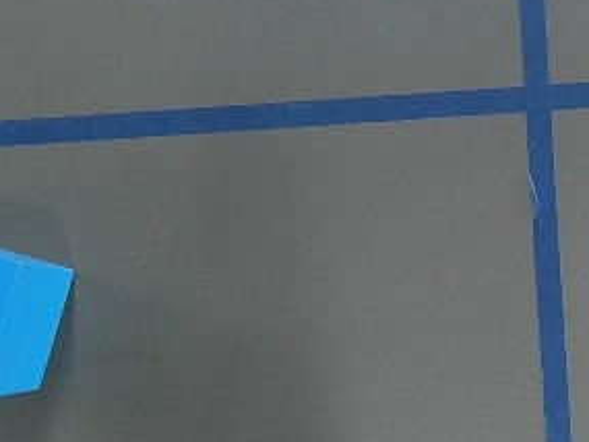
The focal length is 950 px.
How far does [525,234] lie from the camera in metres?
0.369

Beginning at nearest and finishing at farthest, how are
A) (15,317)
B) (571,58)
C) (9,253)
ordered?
(15,317) < (571,58) < (9,253)

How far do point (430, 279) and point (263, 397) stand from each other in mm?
81

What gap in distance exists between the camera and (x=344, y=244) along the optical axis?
37.8 cm

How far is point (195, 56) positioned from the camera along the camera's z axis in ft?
1.290

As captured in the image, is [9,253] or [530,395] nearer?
[530,395]

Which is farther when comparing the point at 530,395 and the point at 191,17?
the point at 191,17

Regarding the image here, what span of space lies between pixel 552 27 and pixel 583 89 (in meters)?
0.028

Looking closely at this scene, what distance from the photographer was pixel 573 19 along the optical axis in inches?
14.71

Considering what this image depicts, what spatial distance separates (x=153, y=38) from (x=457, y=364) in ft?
0.579

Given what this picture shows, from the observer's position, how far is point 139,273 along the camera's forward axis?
0.388 m

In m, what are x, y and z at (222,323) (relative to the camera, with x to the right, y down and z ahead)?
(-0.028, 0.041, 0.382)

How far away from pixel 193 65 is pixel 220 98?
0.017 meters

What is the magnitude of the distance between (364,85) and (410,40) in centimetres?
2.6

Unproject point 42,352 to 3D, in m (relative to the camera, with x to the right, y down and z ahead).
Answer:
(-0.096, 0.051, 0.381)

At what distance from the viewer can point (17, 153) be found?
40.0 cm

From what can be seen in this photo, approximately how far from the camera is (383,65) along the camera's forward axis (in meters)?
0.383

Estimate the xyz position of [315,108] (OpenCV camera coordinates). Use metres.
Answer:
(0.009, -0.044, 0.384)

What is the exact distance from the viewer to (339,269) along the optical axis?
37.8 centimetres

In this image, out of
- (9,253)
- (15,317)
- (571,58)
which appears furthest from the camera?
(9,253)

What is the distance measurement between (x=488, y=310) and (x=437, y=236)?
1.41 inches

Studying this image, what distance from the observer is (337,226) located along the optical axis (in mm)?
379

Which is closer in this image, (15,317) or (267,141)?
(15,317)
